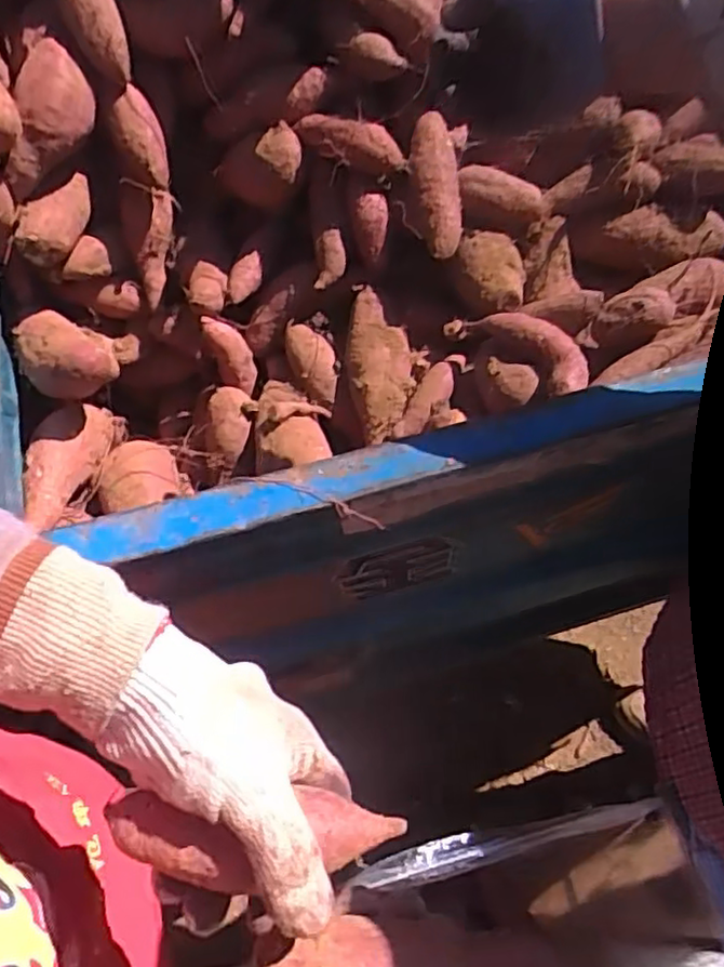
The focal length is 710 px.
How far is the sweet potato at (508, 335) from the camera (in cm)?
62.7
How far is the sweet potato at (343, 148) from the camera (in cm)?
64.6
